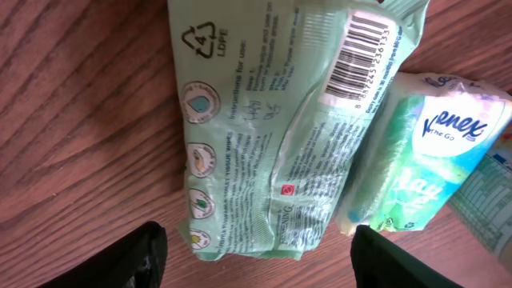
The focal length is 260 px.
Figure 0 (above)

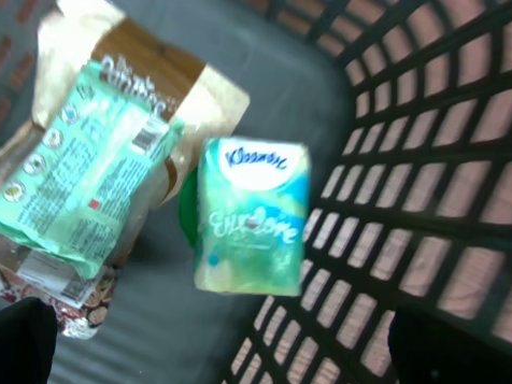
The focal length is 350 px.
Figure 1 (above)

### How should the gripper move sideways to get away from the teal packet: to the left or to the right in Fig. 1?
Right.

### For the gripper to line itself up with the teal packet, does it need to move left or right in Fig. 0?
Right.

